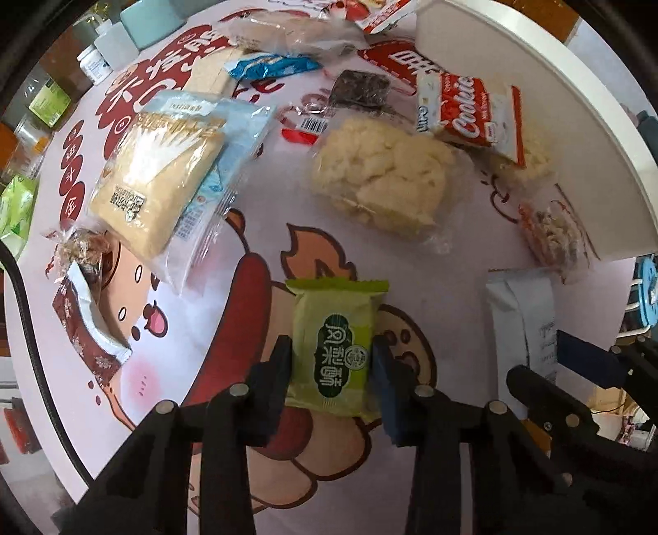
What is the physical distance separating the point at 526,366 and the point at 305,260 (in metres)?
0.133

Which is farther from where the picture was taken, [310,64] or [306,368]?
[310,64]

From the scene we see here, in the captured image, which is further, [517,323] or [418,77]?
[418,77]

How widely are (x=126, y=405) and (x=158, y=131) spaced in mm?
200

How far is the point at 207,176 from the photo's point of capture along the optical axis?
13.7cm

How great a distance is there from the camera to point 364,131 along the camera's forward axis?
12.2cm

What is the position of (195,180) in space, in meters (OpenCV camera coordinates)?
(-0.080, -0.060, 0.131)

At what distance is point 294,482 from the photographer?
0.116 metres

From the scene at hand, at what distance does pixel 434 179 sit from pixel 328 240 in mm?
67

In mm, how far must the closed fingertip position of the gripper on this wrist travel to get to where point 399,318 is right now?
42

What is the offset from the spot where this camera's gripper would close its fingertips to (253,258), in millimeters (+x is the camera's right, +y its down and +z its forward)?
(-42, -47, 10)

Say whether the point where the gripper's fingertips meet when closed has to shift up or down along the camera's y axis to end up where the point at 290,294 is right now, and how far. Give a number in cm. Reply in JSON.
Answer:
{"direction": "up", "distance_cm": 2.7}

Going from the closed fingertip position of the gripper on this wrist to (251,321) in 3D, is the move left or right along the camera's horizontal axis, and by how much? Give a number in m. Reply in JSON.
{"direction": "left", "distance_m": 0.042}

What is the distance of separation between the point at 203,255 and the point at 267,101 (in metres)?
0.135

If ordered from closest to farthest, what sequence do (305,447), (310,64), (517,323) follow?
(517,323) → (305,447) → (310,64)

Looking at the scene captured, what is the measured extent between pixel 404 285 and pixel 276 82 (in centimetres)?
20.1

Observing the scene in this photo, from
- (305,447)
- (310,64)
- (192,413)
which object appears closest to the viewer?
(192,413)

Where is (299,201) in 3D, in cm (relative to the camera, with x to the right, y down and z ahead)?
(-1.7, -4.7, 14.7)

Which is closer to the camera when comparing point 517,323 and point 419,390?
point 419,390

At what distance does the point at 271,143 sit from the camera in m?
0.156

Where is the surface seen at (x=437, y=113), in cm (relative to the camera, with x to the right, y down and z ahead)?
(7.3, -10.9, 12.9)

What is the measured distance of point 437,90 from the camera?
5.02 inches

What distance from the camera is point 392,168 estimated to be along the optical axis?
118 mm

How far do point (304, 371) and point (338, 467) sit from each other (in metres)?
0.069

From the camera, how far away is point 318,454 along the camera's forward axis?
11.9cm

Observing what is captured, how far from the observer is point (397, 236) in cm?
14.1

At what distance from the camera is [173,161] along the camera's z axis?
4.90 inches
